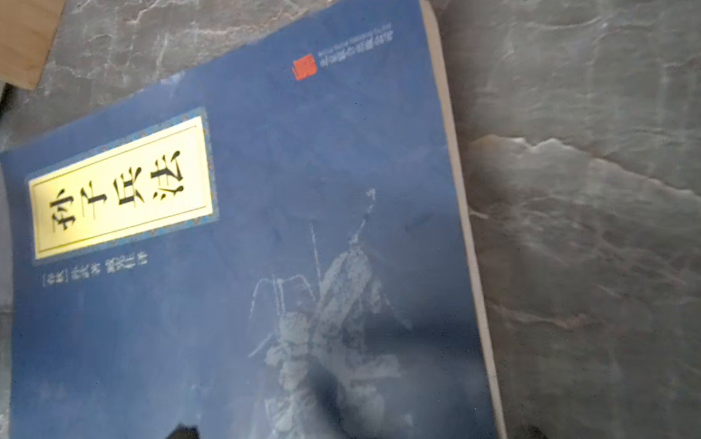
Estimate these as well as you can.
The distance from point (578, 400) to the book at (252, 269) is 0.090 m.
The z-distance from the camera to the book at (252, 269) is 0.126 m.
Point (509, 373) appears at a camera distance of 0.107 m.
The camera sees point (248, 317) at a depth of 0.125 m.
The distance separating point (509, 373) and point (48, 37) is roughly 0.257 m.
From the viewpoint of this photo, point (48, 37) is 0.219 m away.
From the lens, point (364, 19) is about 0.116 m away.
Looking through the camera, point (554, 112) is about 0.114 m away.
